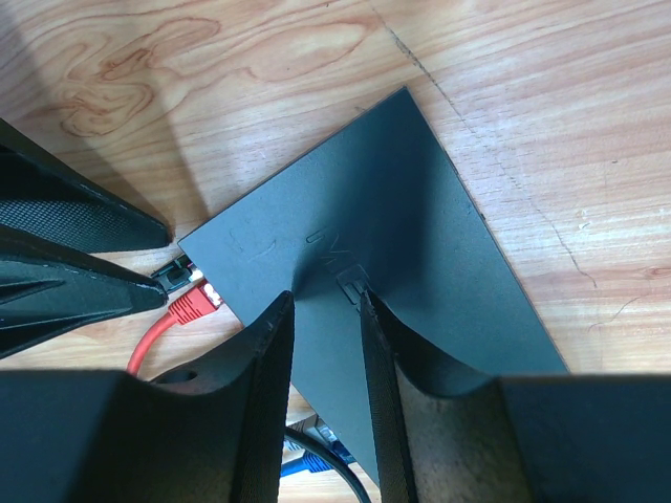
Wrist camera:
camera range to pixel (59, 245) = 127 mm.
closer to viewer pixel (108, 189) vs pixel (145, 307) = Pixel (145, 307).
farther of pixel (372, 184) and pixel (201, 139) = Pixel (201, 139).
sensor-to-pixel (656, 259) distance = 150 mm.
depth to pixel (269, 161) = 160 mm.
